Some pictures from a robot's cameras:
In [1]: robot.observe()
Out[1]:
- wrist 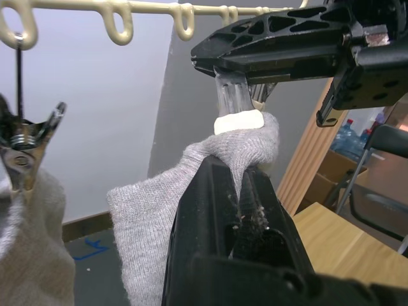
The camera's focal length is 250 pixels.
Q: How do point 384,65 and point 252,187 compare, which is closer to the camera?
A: point 252,187
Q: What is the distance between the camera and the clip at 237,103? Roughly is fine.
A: 113 mm
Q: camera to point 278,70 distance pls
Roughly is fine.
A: 120 mm
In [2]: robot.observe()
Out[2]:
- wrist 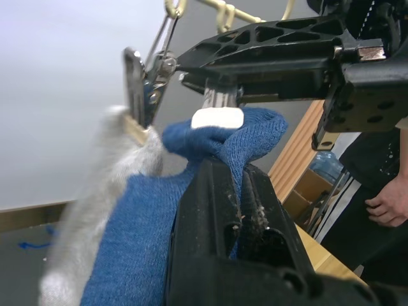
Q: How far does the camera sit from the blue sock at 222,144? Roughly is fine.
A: 96 mm
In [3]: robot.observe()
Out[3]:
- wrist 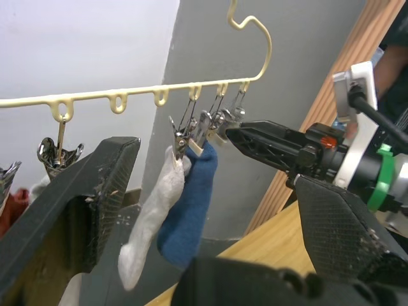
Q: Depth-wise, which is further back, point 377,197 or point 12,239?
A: point 377,197
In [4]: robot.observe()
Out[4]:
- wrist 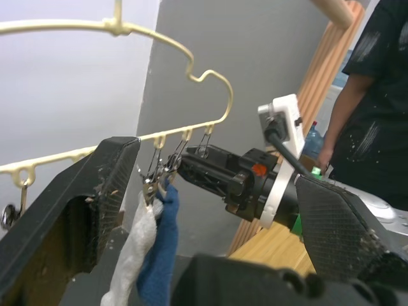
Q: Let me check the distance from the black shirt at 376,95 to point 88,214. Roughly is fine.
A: 1029 mm
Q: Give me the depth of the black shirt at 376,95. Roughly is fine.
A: 858 mm
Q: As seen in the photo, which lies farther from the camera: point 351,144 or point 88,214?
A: point 351,144
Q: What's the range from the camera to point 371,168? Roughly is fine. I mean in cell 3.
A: 181 mm
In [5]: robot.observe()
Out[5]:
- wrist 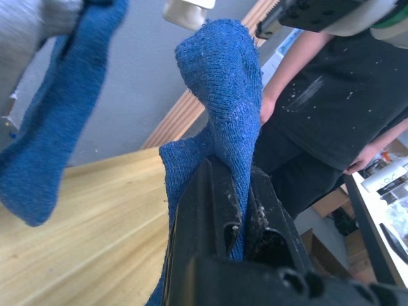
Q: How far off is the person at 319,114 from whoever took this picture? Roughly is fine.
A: 752 mm
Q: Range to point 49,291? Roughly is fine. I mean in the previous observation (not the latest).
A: 66 mm
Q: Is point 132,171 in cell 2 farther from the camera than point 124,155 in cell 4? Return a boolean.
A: true
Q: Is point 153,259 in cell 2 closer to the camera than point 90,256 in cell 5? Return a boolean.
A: true
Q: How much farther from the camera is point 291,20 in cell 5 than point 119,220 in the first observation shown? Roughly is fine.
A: 66 mm
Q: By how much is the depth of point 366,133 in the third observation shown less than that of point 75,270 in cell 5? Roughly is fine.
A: 51 mm
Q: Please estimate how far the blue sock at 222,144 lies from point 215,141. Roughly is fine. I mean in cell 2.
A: 3 mm
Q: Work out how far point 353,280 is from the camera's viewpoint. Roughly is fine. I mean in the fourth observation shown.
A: 69 mm
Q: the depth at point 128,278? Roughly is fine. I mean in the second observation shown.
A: 76 mm
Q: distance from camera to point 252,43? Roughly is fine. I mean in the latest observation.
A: 100 mm
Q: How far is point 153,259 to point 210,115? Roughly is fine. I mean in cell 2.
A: 58 mm
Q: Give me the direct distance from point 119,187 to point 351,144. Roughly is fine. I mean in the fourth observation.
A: 980 mm
